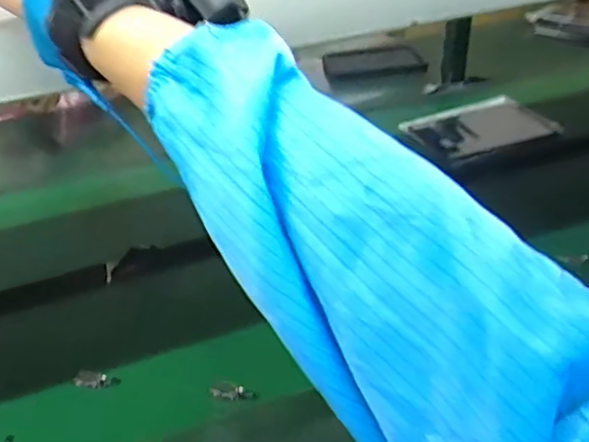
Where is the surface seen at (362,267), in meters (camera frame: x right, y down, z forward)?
(0.025, 0.017, 0.208)

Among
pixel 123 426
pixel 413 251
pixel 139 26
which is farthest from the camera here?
pixel 123 426

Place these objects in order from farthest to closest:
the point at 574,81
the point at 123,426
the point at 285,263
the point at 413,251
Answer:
the point at 574,81
the point at 123,426
the point at 285,263
the point at 413,251

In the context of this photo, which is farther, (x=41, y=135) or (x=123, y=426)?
(x=41, y=135)

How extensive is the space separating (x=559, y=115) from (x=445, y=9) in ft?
2.773

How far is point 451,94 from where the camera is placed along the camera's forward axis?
49.31 inches

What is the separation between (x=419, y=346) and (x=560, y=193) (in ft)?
2.922

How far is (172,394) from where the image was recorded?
2.153ft

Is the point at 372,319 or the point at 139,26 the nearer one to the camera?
the point at 372,319

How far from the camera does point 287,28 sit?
400mm

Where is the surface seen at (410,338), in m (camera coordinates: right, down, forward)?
(0.041, 0.041, 0.196)

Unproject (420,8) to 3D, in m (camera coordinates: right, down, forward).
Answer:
(0.096, -0.162, 0.426)

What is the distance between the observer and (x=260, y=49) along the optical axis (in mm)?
243

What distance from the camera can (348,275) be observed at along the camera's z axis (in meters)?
0.211

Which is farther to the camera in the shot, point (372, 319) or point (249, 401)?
point (249, 401)

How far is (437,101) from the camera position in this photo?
1234 millimetres

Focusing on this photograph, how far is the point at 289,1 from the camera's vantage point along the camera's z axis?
0.391 meters

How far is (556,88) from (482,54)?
29.4 cm

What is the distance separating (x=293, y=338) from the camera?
0.760 feet

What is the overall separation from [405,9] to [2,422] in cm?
64.4

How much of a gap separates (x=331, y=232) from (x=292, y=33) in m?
0.233

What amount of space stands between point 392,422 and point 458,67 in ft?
3.723

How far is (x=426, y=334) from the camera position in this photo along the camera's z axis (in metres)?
0.193
